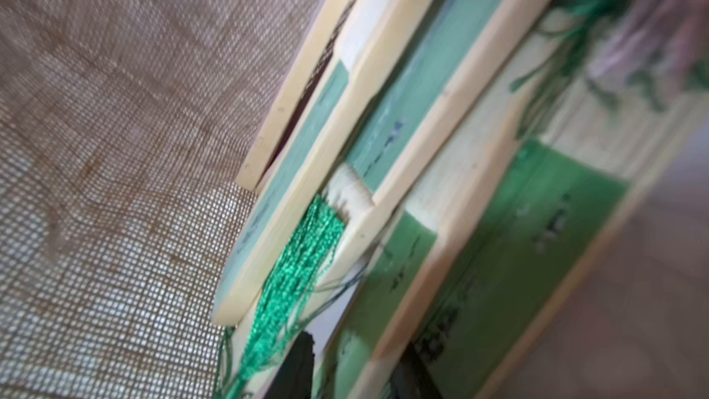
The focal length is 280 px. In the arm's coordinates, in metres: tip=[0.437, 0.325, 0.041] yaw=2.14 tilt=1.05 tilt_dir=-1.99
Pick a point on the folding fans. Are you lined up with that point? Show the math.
Folding fans: pixel (390, 116)
Spot straight below the gripper: (352, 343)
Error right in the picture: about 0.030 m
Error up in the picture: about 0.062 m
Picture right, in the arm's axes = (cos(yaw), sin(yaw)) = (cos(2.14), sin(2.14)) = (-0.539, 0.842)
Picture up, in the arm's axes = (-sin(yaw), cos(yaw)) = (-0.842, -0.539)
Move = error right * picture right + error up * picture up = 0.030 * (-0.539, 0.842) + 0.062 * (-0.842, -0.539) = (-0.068, -0.008) m
Target = tip + move = (0.437, 0.325) + (-0.068, -0.008) = (0.369, 0.317) m
Length of the move = sqrt((-0.068)^2 + (-0.008)^2) = 0.068 m
Lined up (within 0.02 m)? 0.068 >= 0.02, so no
